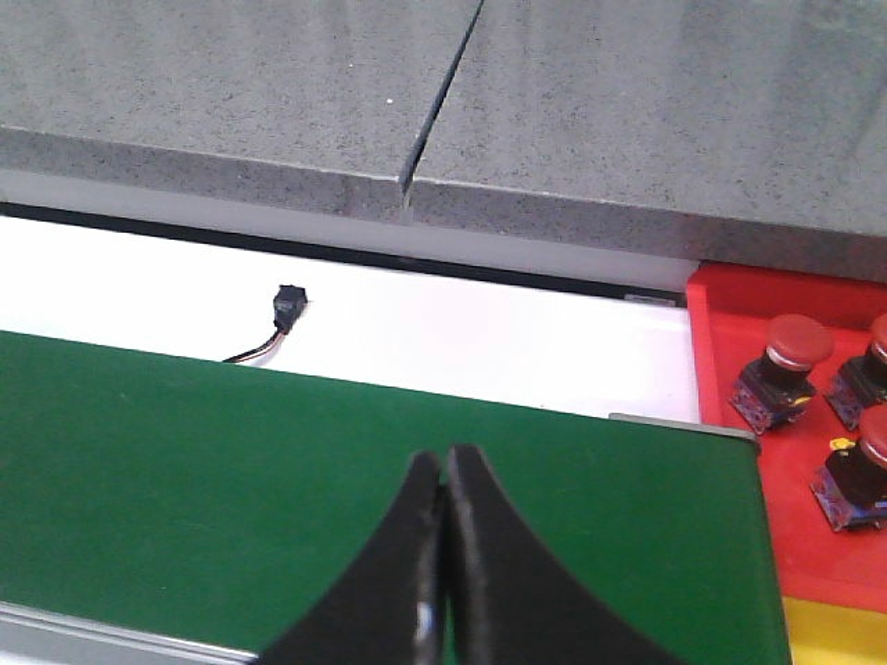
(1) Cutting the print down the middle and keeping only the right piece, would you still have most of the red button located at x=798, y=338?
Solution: yes
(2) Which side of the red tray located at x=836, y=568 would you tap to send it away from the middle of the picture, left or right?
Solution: left
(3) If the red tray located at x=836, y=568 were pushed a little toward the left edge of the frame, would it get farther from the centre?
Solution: no
